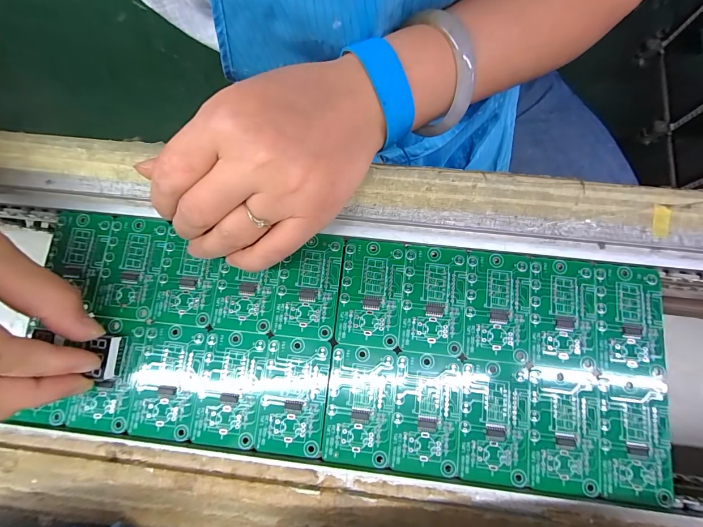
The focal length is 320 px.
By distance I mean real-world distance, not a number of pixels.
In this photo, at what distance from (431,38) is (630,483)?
26.3 cm

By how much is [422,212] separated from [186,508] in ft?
0.656

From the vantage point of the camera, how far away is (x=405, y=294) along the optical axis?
184 millimetres

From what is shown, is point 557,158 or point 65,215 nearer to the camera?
point 65,215

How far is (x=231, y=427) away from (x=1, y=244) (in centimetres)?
14.4

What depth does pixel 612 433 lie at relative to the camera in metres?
0.163

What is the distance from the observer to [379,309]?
18.3 centimetres

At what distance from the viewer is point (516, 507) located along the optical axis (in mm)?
155

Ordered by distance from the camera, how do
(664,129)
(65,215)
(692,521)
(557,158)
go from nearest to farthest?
(692,521) < (65,215) < (557,158) < (664,129)

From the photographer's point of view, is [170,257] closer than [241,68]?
Yes

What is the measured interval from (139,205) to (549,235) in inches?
9.66

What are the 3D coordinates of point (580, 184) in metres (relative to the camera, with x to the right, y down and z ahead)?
(0.133, -0.045, 0.181)

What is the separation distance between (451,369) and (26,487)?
0.763ft

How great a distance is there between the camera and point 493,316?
0.587ft

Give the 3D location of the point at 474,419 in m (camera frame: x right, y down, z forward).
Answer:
(0.067, 0.085, 0.169)

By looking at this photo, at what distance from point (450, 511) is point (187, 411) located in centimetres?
14.9

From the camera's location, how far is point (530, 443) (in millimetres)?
165

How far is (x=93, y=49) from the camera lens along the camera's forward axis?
1.121 metres

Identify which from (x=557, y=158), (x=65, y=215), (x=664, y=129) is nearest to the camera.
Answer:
(x=65, y=215)

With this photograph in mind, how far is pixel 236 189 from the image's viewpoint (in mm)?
143

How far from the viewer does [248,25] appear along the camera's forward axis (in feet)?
0.691

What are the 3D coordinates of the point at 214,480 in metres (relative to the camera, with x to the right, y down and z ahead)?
(-0.070, 0.112, 0.162)
